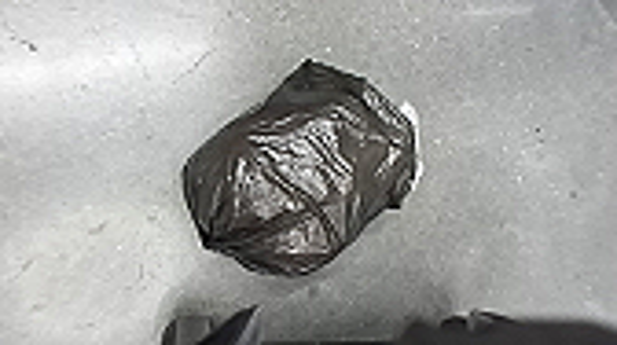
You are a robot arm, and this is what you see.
I want to know how far the creased plastic trash bag near column 284, row 174 is from the camera. Answer: Around 42.4 centimeters.
How far back from the point at column 255, row 295 is the point at column 574, row 163 along the optical axis? Answer: Just about 37.3 centimeters.
Pick the nearer of the point at column 288, row 56 and the point at column 501, row 16. Answer: The point at column 288, row 56 is the nearer one.
Length of the straight line joining the point at column 350, row 324 and the creased plastic trash bag near column 284, row 174? Answer: 44.0 centimeters or so.
Give the depth of the point at column 350, row 324 relative to the camera. Answer: Roughly 70.3 centimeters from the viewpoint.
What's the distance from my viewpoint to the point at column 181, row 152? Answer: I'd estimate 59.7 centimeters.
